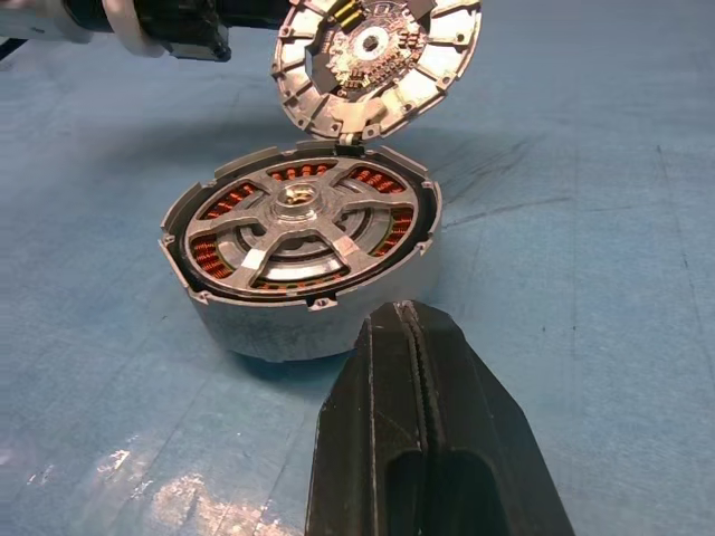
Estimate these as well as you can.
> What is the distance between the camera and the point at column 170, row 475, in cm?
12.6 centimetres
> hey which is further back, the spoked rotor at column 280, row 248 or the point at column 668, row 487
The spoked rotor at column 280, row 248
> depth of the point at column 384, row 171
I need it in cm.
16.8 centimetres
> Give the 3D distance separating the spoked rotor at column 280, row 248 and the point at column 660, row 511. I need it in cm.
12.4 centimetres
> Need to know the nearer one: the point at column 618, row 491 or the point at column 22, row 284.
The point at column 618, row 491
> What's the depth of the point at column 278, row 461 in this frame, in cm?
12.5 centimetres
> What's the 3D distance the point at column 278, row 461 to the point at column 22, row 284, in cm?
15.2 centimetres
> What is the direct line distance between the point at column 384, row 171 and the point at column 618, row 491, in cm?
12.3 centimetres
